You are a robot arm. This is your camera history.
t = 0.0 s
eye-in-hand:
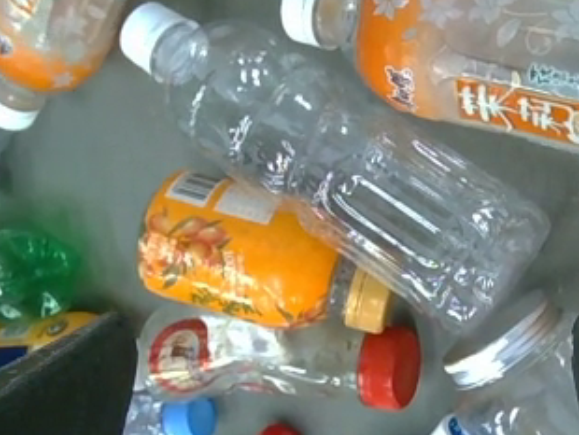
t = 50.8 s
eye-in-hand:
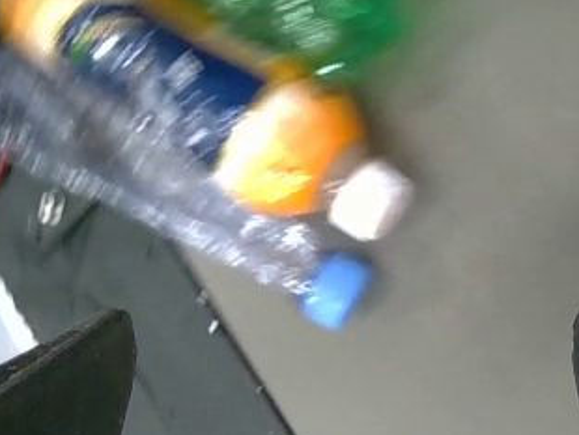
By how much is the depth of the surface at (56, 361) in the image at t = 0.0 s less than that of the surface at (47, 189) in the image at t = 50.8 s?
31.5 centimeters.
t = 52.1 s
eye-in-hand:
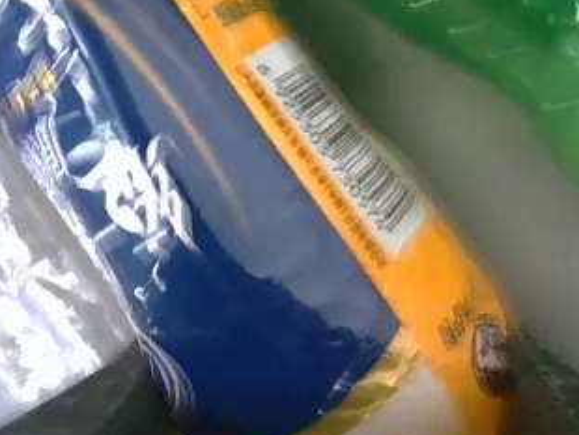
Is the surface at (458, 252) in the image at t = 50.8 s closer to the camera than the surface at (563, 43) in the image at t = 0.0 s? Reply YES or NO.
NO.
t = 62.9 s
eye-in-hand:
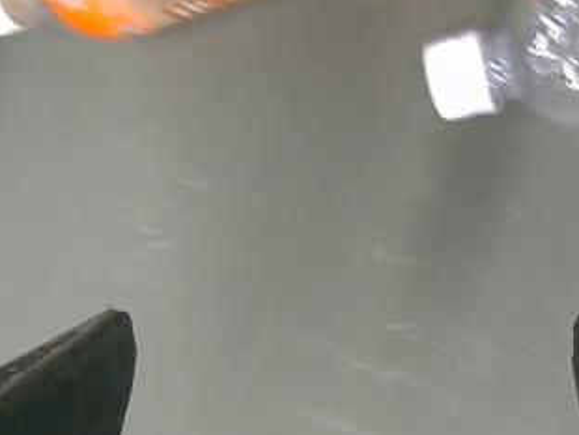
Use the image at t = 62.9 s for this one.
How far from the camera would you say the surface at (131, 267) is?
Approximately 36.4 centimeters.
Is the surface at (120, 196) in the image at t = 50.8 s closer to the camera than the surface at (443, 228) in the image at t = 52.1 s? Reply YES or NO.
NO.
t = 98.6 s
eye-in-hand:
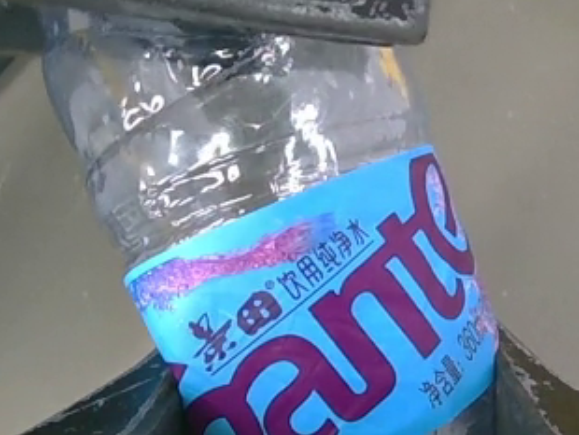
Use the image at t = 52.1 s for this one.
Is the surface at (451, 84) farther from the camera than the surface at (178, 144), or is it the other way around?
The surface at (451, 84).
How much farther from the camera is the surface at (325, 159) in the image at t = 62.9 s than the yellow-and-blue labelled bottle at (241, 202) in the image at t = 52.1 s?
22.4 centimeters.
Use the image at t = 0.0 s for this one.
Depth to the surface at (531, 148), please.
Approximately 30.1 centimeters.
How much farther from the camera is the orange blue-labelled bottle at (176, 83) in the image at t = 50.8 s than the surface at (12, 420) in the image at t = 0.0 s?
21.5 centimeters.
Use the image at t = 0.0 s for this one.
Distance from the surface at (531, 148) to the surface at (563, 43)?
Approximately 8.0 centimeters.
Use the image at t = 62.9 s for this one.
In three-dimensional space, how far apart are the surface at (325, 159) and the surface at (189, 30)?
Approximately 8.9 centimeters.
